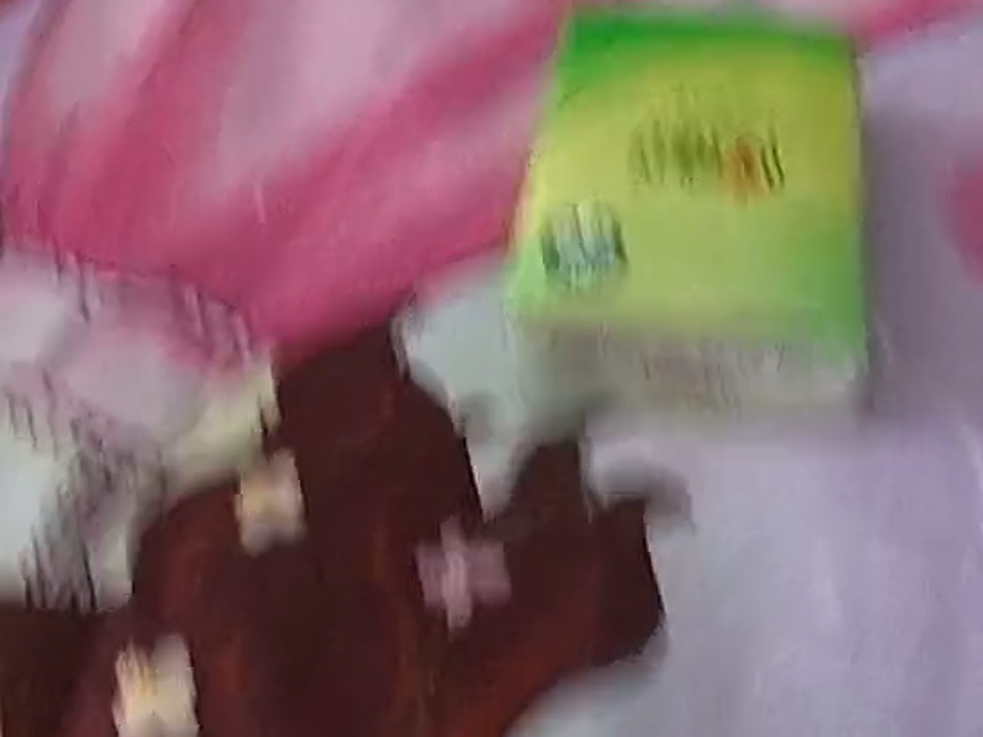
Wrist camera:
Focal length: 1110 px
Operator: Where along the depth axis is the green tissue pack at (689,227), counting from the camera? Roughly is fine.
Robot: 14 centimetres.
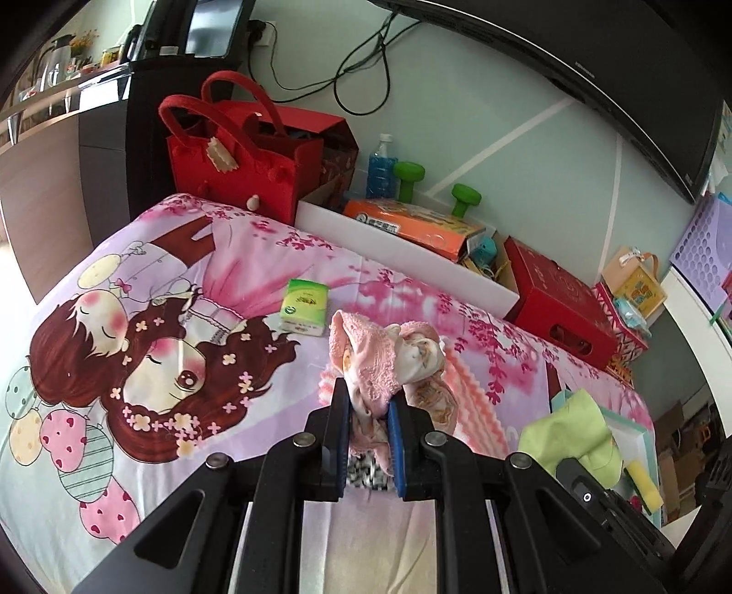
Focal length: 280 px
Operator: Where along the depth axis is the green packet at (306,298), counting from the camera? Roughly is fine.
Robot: 30 centimetres.
